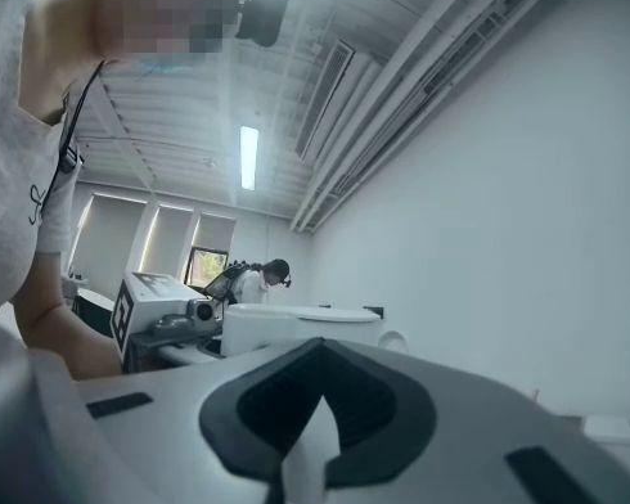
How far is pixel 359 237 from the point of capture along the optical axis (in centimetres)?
215.8

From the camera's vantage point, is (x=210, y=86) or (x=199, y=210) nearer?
(x=210, y=86)

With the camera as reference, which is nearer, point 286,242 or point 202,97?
point 202,97

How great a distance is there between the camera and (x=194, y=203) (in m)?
3.56

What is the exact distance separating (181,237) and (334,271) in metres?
2.94

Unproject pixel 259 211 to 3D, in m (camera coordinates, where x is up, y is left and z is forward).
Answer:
(0.790, 1.110, 3.751)

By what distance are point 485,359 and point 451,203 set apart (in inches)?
35.75

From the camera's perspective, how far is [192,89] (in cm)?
145.2

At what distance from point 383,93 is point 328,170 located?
3.487 feet

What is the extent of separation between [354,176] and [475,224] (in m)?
1.73

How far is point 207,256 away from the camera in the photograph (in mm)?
3503

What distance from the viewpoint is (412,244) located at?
52.38 inches

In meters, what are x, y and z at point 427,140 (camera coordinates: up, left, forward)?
(0.897, -0.884, 1.263)

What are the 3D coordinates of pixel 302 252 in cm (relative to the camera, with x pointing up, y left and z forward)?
(-1.4, 24.5, 385.6)

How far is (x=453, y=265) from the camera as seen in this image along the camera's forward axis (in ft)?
3.15

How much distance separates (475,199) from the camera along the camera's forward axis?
33.63 inches

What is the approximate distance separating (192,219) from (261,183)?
1.67m

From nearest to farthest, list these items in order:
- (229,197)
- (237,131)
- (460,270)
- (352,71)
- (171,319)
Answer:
(171,319) → (460,270) → (352,71) → (237,131) → (229,197)

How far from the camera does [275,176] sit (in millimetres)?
2831

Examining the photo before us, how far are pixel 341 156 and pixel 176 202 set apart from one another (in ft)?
11.05

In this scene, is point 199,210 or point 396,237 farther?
point 199,210

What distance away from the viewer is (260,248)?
3.71 meters

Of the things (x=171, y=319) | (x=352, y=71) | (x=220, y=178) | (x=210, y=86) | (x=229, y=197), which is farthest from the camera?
(x=229, y=197)
